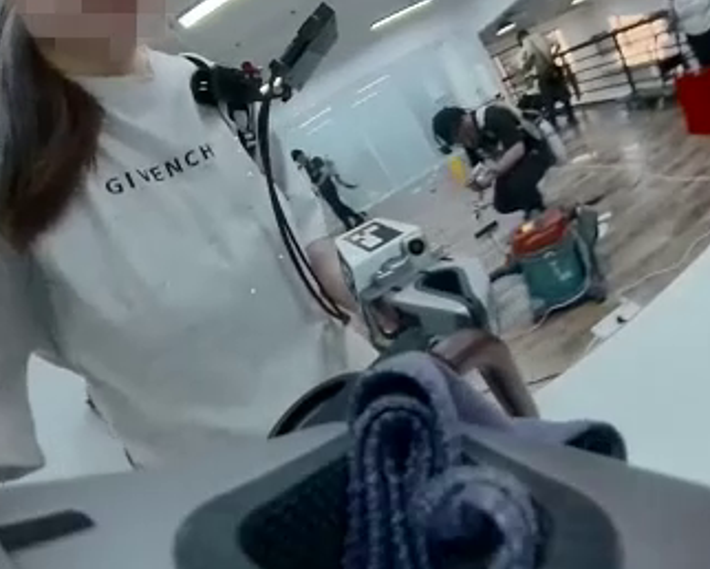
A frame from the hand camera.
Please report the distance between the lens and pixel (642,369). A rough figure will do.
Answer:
Its depth is about 0.27m.
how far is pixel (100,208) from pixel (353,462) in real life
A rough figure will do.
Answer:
~0.35m
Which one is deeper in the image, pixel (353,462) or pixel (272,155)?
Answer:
I think pixel (272,155).
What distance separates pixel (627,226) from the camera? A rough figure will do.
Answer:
Roughly 1.63m from the viewpoint.
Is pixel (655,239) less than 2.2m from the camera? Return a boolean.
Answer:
True
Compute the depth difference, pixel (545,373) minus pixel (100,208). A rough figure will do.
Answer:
Pixel (545,373) is 0.96m farther back.
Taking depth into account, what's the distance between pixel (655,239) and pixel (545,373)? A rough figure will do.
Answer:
1.07m
